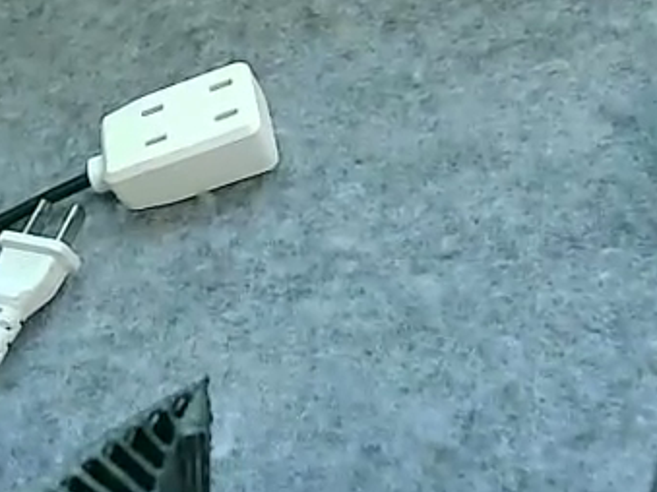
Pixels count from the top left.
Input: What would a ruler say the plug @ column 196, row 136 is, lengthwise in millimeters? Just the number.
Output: 56
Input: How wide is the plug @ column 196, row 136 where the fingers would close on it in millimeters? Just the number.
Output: 31
